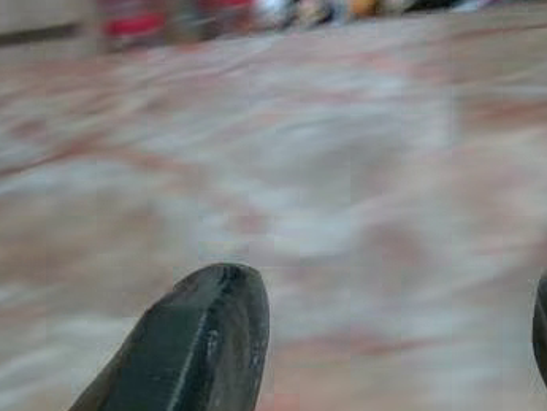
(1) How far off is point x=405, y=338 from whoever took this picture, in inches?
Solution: I'd estimate 10.5 inches.
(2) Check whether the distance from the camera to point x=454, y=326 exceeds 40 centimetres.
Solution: no
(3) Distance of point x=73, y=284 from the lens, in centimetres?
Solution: It's roughly 34.6 centimetres from the lens.
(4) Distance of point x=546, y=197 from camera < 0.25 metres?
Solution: no
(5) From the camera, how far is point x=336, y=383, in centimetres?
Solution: Depth: 24.9 centimetres.
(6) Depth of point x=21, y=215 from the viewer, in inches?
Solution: I'd say 17.1 inches.
